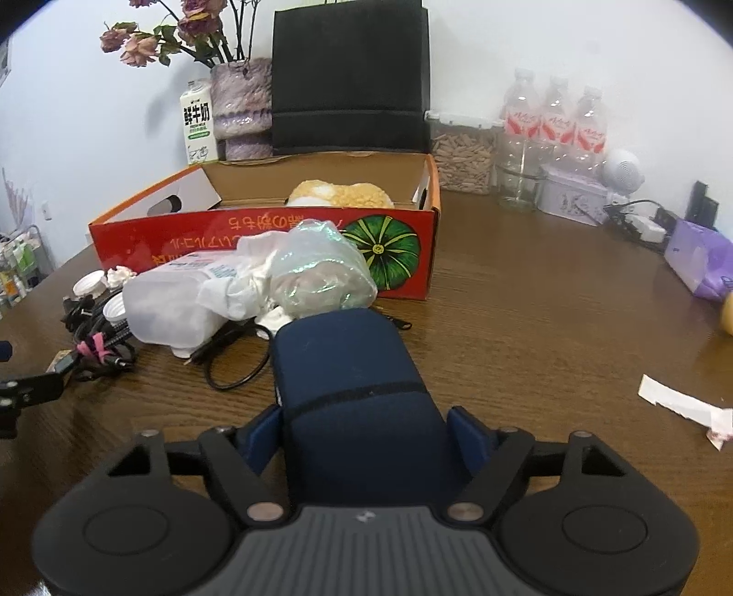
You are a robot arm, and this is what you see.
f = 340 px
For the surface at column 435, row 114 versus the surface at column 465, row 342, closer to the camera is the surface at column 465, row 342.
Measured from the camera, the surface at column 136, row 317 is 182mm away.
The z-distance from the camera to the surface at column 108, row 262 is 266mm.
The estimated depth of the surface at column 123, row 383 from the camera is 183mm.
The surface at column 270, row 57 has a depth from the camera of 438mm.
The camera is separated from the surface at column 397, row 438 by 118mm.
